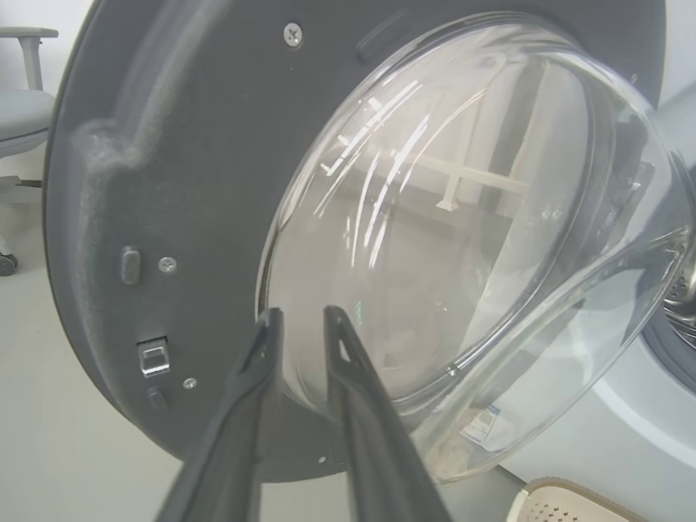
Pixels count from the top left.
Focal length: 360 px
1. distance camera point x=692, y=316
37.7 cm
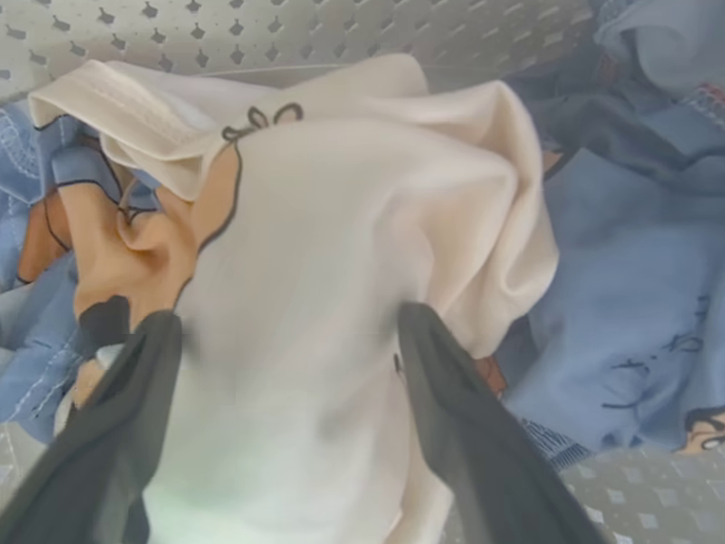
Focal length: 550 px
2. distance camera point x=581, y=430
12.8 cm
